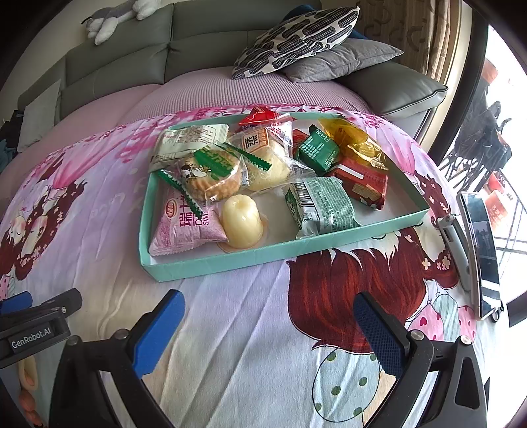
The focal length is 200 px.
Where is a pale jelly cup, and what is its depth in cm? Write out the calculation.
Location: (242, 218)
Edge pixels: (223, 228), (259, 215)
Size in pixels = sqrt((259 - 223)^2 + (228 - 215)^2) = 38 px
Physical size: about 3.0 cm
Distance from the camera = focal length * physical size / size in pixels = 200 * 3.0 / 38 = 15.8 cm
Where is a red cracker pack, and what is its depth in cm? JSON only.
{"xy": [360, 184], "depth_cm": 18.9}
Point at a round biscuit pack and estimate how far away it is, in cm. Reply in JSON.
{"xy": [210, 174], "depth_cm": 14.5}
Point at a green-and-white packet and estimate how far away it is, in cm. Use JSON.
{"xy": [321, 205], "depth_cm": 16.4}
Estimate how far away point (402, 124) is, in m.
0.450
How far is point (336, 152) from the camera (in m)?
0.223
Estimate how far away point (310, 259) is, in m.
0.167
